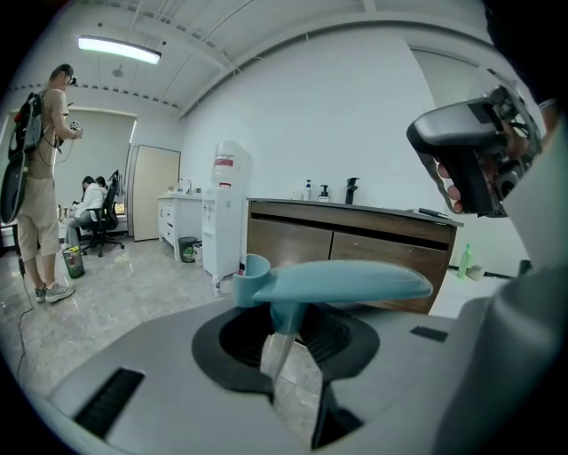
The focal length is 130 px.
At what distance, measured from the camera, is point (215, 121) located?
62.00 inches

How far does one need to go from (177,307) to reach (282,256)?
0.91 metres

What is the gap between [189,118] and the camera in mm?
2161

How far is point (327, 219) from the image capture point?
17.06 inches

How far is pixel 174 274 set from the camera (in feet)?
3.70

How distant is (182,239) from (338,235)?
70.18 inches

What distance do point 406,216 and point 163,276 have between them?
71.04 inches

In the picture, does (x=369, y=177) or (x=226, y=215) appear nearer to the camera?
(x=369, y=177)

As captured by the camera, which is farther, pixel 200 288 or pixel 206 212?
pixel 206 212

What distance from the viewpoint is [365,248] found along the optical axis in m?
0.38

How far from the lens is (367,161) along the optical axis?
733mm

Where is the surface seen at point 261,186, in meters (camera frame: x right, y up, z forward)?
(-0.204, 0.369, 1.187)

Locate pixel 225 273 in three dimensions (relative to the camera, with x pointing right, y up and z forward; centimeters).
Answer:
(-57.4, -46.6, 123.0)

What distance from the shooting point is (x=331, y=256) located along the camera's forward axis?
0.44 metres

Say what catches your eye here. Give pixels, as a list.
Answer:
- handle (342, 282)
- water dispenser (226, 214)

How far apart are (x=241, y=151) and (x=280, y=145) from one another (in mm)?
431

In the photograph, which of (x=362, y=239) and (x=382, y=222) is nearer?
(x=382, y=222)

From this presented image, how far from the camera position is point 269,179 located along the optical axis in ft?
3.72
